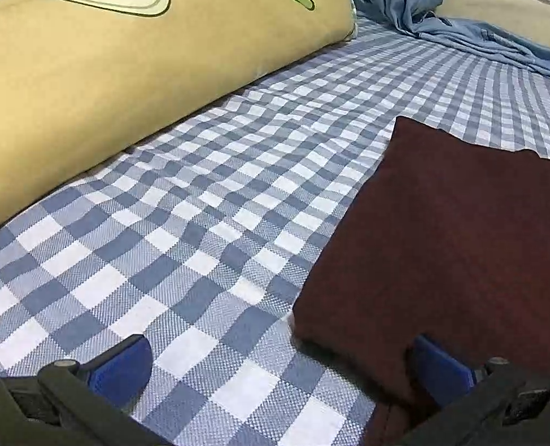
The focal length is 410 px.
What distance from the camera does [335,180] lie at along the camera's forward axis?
0.320 m

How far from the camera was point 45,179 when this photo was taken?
256mm

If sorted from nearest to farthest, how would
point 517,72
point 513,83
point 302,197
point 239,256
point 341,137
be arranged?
point 239,256 → point 302,197 → point 341,137 → point 513,83 → point 517,72

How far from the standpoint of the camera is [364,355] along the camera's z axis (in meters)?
0.154

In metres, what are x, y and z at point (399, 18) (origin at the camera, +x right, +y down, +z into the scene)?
(0.361, -0.605, 1.044)

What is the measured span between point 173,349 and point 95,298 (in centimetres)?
5.7

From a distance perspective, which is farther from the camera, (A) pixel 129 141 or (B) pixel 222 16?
(B) pixel 222 16

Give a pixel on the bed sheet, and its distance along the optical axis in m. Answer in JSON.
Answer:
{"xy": [179, 202], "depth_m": 0.276}

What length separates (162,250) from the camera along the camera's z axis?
23.5 cm

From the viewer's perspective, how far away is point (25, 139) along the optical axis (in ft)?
0.791

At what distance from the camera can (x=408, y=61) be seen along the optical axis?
70.5 cm

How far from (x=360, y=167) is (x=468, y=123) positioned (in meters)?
0.236

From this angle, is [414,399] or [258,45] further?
[258,45]

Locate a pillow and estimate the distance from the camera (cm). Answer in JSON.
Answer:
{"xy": [31, 70], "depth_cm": 25.4}

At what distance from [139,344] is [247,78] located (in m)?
0.398

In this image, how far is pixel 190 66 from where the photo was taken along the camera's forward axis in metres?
0.382

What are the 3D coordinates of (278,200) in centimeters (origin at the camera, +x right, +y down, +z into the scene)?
(0.3, -1.6, 29.0)

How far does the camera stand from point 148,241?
0.792 feet

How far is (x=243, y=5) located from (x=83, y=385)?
0.499m
